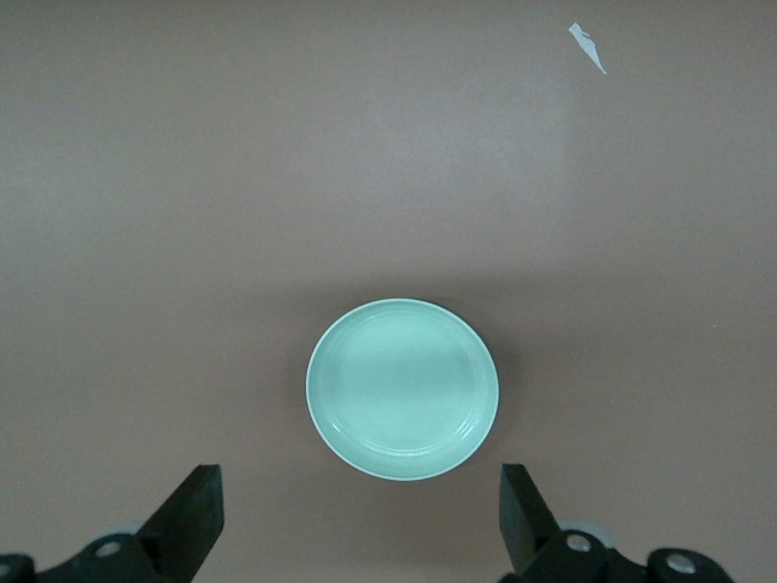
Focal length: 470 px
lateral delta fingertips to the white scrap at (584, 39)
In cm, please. 18.7 centimeters to the right
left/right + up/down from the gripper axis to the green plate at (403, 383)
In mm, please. 22 millimeters to the right and 58 millimeters down
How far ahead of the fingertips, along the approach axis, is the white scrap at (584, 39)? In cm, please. about 29.1 centimeters
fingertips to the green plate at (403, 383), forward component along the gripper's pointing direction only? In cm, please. about 33.1 centimeters
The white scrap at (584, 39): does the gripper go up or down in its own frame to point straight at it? up
